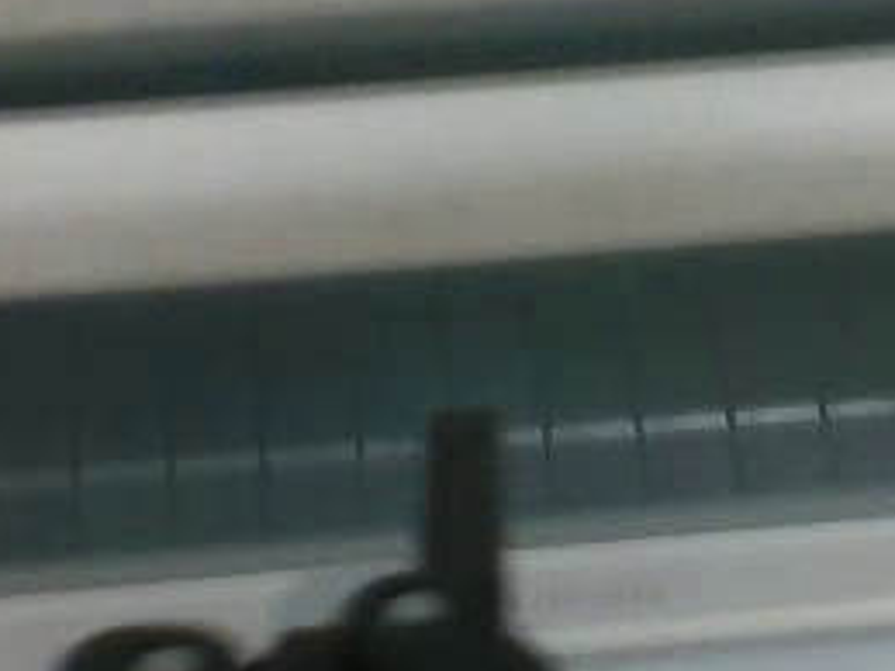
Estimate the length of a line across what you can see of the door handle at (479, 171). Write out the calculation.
Actual span ≈ 2.2 cm
Opposite edges: (474, 93), (486, 258)
Apparent span = √((486 − 474)² + (258 − 93)²) = 165 px
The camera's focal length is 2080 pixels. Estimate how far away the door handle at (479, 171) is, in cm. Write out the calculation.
Depth = focal length × actual span ÷ apparent span = 2080 × 2.2 ÷ 165 = 27.7 cm
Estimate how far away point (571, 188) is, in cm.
28.0
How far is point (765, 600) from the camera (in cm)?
51.3
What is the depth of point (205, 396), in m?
0.558
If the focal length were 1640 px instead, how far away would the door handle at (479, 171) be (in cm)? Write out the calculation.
Depth = focal length × actual span ÷ apparent span = 1640 × 2.2 ÷ 165 = 21.9 cm
